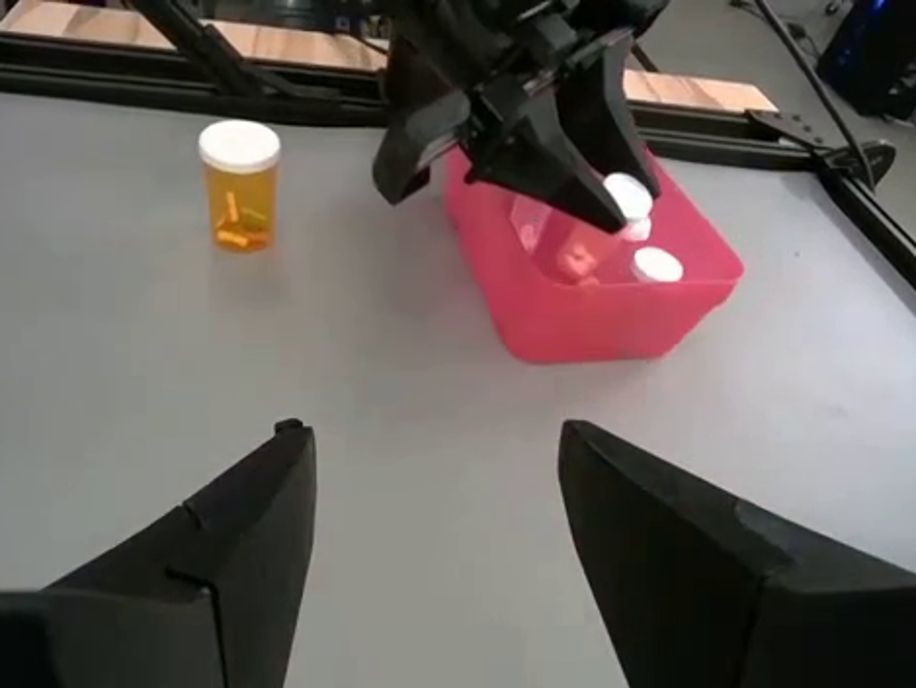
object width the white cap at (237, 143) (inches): 1.7
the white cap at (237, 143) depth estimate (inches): 14.1
